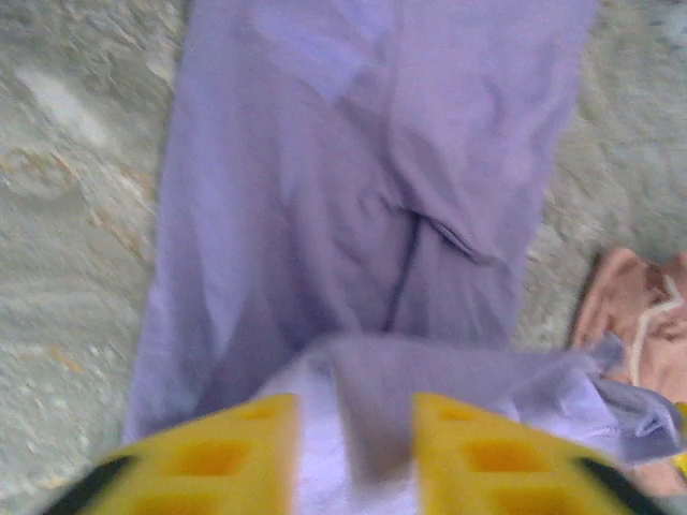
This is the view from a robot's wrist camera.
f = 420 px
Operator: how far away is point [132, 232] from the camera in this shot
A) 10.8 centimeters
B) 16.9 centimeters
Robot: B
Operator: Find the depth of point [552, 84].
A) 52.1 centimeters
B) 31.8 centimeters
Robot: B
Operator: Say how far point [467, 90] is from point [220, 346].
A) 21.2 centimeters
B) 35.2 centimeters
Robot: A
Operator: More than 89 centimeters between the camera and point [645, 58]?
A) No
B) Yes
Robot: A
Operator: Compute the depth of point [220, 346] in camera coordinates.
A) 19.4 centimeters
B) 12.7 centimeters
Robot: A
Operator: Could you check if point [467, 90] is closer to the camera than 11 centimeters?
A) No
B) Yes
Robot: A
Operator: Range to point [242, 24]?
A) 18.4 centimeters
B) 8.4 centimeters
Robot: A
